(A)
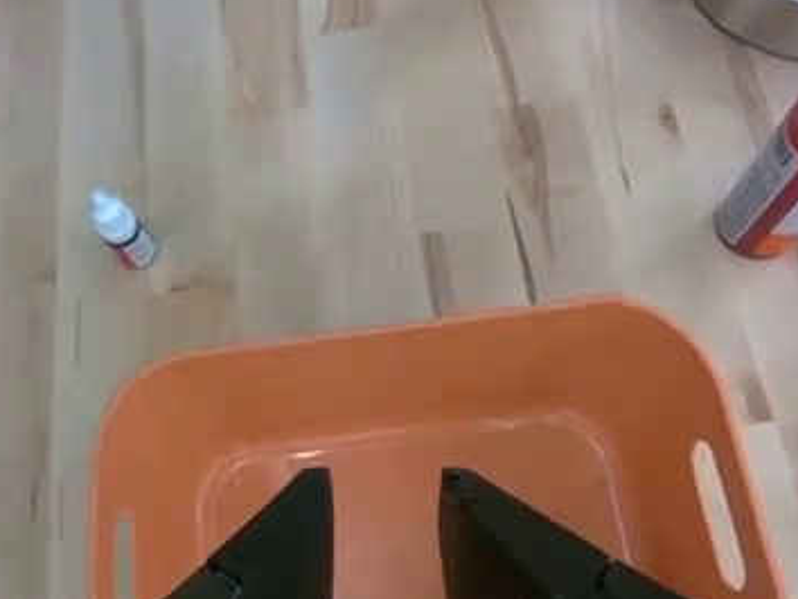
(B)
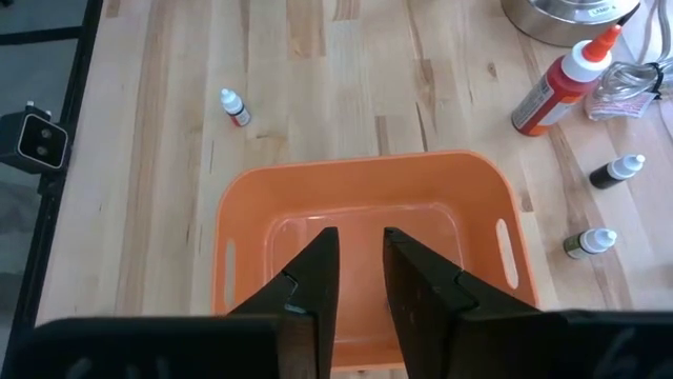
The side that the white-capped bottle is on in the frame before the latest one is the left.
